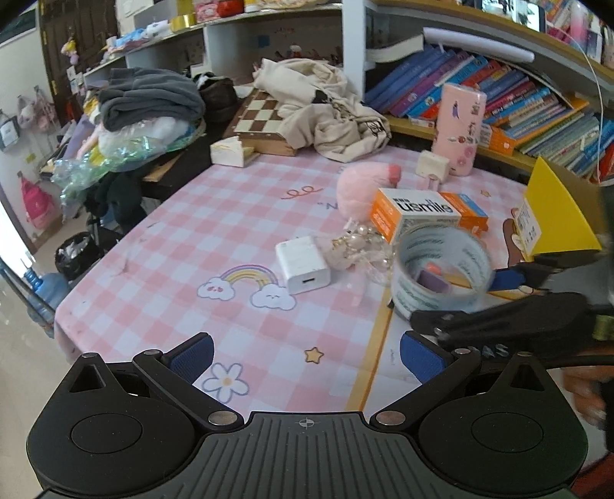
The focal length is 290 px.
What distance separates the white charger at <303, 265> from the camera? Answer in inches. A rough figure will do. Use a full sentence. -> The white charger at <303, 265> appears at a camera distance of 11 in.
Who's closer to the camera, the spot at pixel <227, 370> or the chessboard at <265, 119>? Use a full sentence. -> Of the spot at pixel <227, 370> and the chessboard at <265, 119>, the shallower in depth is the spot at pixel <227, 370>.
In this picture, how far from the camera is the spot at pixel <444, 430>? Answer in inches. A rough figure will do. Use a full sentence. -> From the viewpoint of this photo, the spot at pixel <444, 430> is 2 in away.
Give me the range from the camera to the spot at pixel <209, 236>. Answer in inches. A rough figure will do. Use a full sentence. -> The image puts the spot at pixel <209, 236> at a depth of 14 in.
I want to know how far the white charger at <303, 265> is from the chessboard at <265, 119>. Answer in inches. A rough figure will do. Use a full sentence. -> The distance separating the white charger at <303, 265> and the chessboard at <265, 119> is roughly 15 in.
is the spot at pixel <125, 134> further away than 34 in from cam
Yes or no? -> no
